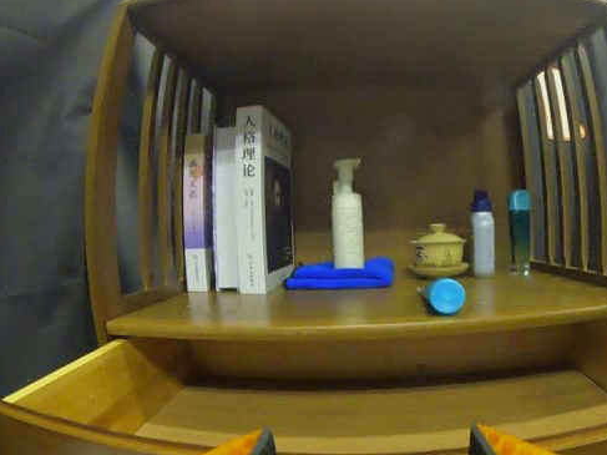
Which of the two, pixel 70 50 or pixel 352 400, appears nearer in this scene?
pixel 352 400

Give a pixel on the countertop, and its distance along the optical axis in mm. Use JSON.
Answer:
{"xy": [556, 302], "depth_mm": 319}

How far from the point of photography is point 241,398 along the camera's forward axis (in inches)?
15.47

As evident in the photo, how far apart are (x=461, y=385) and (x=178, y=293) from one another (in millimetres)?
357

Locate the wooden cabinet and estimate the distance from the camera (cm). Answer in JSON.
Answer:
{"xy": [107, 170], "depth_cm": 35.2}

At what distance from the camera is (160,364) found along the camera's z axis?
38.2cm

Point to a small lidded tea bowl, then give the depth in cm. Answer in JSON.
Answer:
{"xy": [439, 251], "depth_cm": 51.7}

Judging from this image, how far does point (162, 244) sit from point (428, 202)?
0.415m

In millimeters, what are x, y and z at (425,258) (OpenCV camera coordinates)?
(163, 47, 528)

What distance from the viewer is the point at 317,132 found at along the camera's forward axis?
66.5cm

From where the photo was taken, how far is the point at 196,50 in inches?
18.88

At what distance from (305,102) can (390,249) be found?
1.044 feet

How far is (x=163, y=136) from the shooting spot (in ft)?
1.570

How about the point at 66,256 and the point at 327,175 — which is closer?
the point at 327,175

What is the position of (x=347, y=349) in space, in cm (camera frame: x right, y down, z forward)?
(4.5, 15.2, 42.3)

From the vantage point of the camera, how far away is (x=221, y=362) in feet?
1.472

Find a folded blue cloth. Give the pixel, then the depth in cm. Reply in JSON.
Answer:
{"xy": [340, 276], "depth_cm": 50.1}

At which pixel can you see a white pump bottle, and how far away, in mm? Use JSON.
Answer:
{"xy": [345, 218], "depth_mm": 550}

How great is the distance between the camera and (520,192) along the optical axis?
0.534 metres

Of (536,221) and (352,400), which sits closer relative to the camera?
(352,400)

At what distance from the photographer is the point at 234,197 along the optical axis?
0.501m

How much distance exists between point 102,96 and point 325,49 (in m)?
0.302
